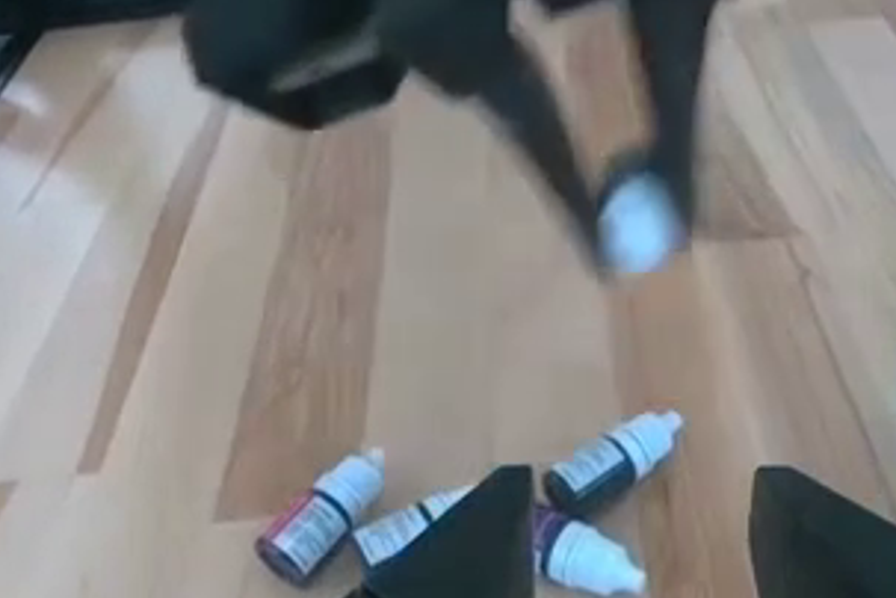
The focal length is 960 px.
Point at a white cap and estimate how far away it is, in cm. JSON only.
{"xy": [592, 566], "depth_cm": 26.6}
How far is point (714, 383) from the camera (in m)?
0.33
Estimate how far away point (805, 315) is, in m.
0.35
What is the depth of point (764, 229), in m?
0.39
